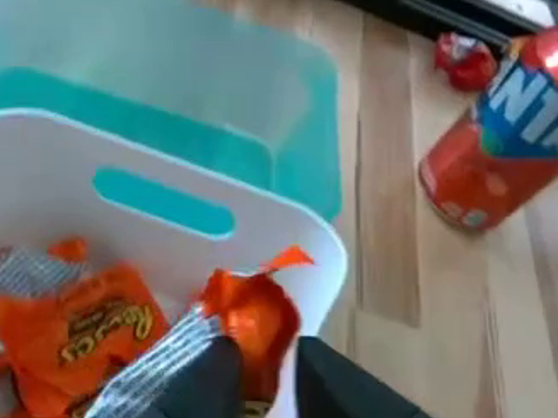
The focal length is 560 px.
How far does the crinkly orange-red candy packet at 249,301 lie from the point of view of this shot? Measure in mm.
110

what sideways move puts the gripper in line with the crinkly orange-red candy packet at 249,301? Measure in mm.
5 to the left

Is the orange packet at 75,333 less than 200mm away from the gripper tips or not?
Yep

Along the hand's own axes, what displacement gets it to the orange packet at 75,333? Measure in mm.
65 to the left, 38 down and 90 forward

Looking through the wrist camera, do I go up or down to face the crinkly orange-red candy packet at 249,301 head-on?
up

